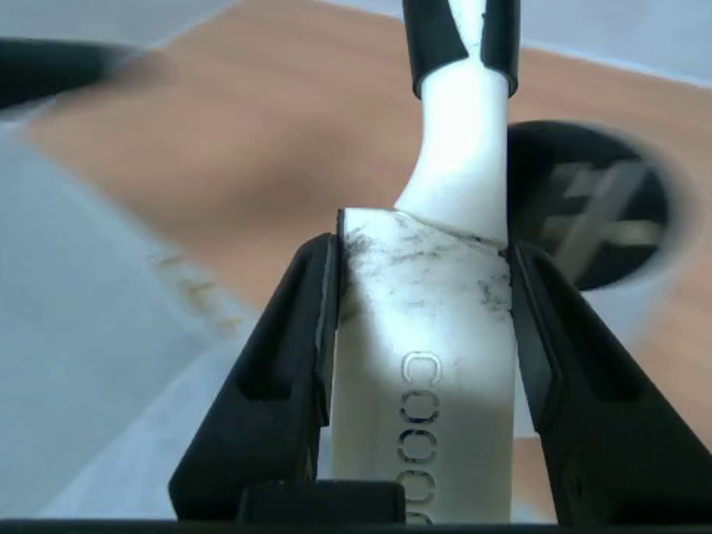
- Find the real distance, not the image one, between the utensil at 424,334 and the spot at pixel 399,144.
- 0.609 m.
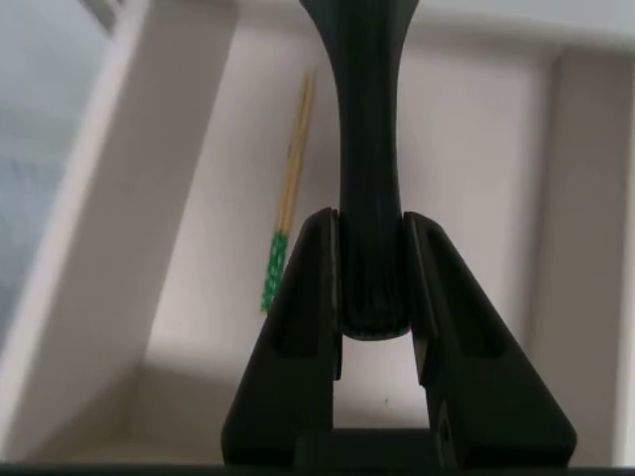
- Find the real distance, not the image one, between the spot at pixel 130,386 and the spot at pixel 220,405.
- 0.076 m.
